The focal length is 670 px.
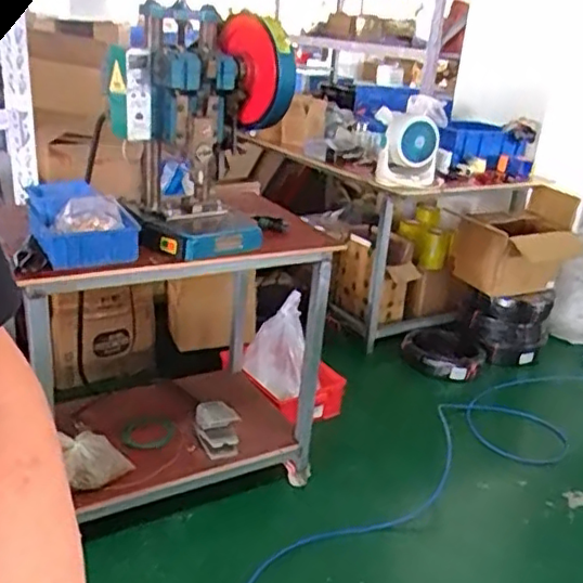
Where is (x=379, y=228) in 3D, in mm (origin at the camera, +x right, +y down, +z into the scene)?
(342, -246, 2601)

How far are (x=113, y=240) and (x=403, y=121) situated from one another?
4.028 ft

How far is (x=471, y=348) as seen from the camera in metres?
2.677

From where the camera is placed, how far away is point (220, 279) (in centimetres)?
226.9

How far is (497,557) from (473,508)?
0.168m

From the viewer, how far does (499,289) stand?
2598mm

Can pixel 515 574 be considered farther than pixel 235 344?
No

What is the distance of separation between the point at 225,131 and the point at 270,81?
0.152 metres

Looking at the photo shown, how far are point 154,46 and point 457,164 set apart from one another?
1423 millimetres

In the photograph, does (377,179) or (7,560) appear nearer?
(7,560)

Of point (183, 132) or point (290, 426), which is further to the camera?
point (290, 426)

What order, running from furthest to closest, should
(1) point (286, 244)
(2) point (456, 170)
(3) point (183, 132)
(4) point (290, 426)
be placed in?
(2) point (456, 170) → (4) point (290, 426) → (1) point (286, 244) → (3) point (183, 132)

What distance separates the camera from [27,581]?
35.6 centimetres

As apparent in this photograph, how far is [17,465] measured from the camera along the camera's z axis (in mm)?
381

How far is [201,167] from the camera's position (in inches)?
61.45

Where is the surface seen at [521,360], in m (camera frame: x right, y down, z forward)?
(0.933, 0.279, 2.698)

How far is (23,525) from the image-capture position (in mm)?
368

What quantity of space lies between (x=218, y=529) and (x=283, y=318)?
2.446ft

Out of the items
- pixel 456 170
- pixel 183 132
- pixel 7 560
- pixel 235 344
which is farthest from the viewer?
pixel 456 170

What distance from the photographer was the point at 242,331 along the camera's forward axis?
2334mm

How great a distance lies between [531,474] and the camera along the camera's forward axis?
85.32 inches

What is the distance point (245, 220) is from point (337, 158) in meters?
1.006

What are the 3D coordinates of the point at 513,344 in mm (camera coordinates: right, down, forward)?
(895, 212, 2690)
